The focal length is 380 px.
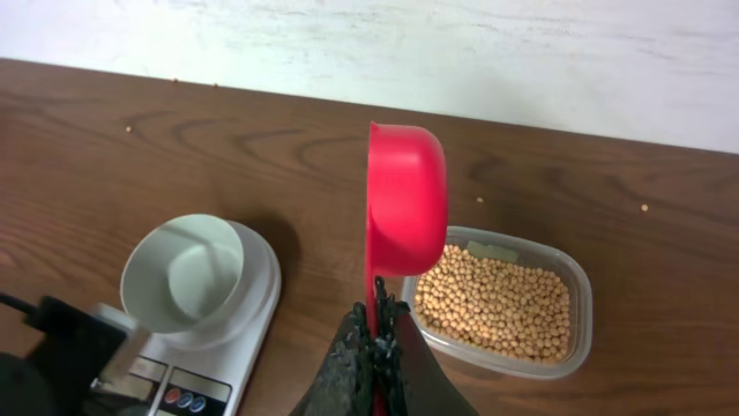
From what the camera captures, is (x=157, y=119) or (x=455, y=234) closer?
(x=455, y=234)

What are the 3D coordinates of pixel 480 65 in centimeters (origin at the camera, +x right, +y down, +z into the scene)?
(14.2, -17.3, 45.9)

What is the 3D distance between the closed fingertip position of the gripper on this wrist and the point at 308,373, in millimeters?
320

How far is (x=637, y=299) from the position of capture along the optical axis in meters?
0.393

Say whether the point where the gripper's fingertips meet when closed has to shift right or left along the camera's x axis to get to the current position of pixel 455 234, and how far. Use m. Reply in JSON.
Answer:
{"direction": "right", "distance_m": 0.089}

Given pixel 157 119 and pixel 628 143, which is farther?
pixel 157 119

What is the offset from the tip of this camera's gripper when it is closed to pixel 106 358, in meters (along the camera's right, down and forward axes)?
(-0.167, 0.064, 0.145)

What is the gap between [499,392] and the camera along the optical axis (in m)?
0.358

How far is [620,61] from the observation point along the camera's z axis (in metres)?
0.413

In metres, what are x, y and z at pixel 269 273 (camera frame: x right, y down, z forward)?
(-0.103, 0.072, 0.400)

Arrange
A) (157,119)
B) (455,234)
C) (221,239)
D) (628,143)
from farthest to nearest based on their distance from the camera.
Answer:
(157,119) > (628,143) > (221,239) > (455,234)

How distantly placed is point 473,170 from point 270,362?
1.096 feet

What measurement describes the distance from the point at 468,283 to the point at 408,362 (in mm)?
310

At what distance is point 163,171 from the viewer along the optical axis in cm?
52.9

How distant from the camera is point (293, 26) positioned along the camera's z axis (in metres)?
0.476

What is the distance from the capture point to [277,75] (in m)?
0.554

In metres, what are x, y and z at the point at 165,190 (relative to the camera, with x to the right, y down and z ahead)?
(-0.275, -0.022, 0.512)

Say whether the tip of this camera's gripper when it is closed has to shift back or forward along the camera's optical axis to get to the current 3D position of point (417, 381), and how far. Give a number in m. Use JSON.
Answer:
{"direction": "back", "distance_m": 0.031}

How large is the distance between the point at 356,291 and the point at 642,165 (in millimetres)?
400

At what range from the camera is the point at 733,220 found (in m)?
0.432

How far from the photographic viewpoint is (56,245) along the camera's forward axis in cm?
48.1

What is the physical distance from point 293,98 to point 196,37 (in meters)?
0.157

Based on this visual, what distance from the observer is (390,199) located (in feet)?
0.329

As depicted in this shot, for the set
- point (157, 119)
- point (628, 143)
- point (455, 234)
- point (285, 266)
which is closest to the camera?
point (455, 234)

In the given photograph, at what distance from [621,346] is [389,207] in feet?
1.292

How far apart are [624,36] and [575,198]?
183 millimetres
